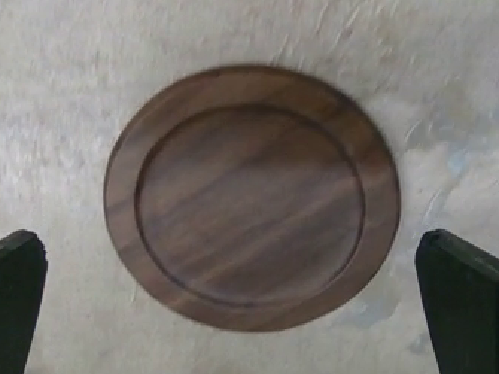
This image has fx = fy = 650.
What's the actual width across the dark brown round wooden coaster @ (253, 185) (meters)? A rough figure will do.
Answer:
Roughly 0.09 m.
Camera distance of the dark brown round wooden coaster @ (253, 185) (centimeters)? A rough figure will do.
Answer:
Roughly 20 cm.
